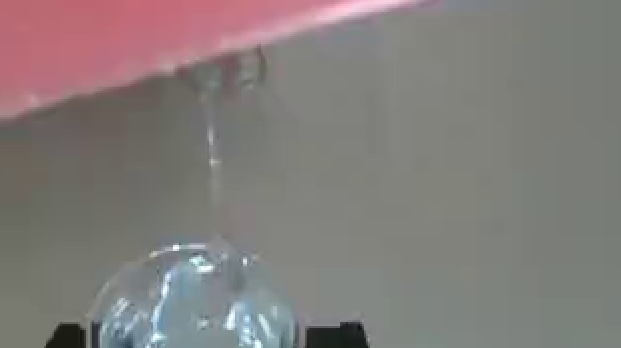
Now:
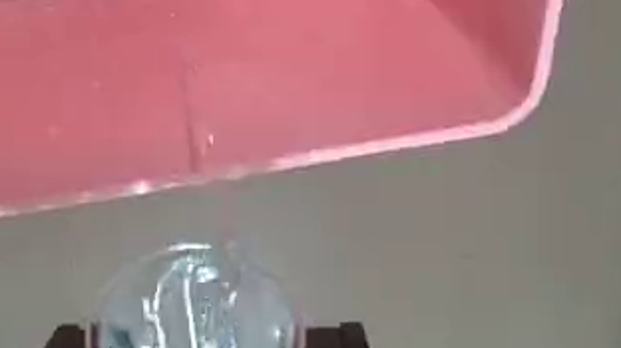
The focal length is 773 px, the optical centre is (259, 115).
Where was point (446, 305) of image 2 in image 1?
[520, 298]
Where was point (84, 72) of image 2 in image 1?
[29, 16]
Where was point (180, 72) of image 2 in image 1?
[118, 0]
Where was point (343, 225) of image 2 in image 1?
[376, 205]
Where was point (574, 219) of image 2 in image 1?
out of view
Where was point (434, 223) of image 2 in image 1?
[481, 196]
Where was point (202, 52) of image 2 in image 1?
out of view
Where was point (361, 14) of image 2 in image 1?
out of view
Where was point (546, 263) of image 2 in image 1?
out of view
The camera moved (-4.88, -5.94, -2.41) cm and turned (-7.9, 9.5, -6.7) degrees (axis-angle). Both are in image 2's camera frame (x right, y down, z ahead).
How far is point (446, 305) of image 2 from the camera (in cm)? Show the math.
In image 1: (520, 298)
Lens distortion: small
Corrected for the turn = (520, 298) rotated by (7.9, -9.5, 6.7) degrees = (364, 204)
Disparity in y = 204 − 305 = -101 px
Pixels from centre = 204 − 115 = 89 px
Depth = (focal length × move down − pixels from centre × move ahead) / disparity = (773 × (-5.94) − 89 × (-2.41)) / (-101) = (-4591.62 − (-214.49)) / (-101) = -4377.13 / (-101) = 43.3 cm
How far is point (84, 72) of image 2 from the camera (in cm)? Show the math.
In image 1: (29, 16)
Lens distortion: small
Corrected for the turn = (29, 16) rotated by (7.9, -9.5, 6.7) degrees = (-108, -143)
Disparity in y = -143 − 72 = -215 px
Pixels from centre = -143 − 115 = -258 px
Depth = (focal length × move down − pixels from centre × move ahead) / disparity = (773 × (-5.94) − (-258) × (-2.41)) / (-215) = (-4591.62 − 621.78) / (-215) = -5213.4 / (-215) = 24.2 cm
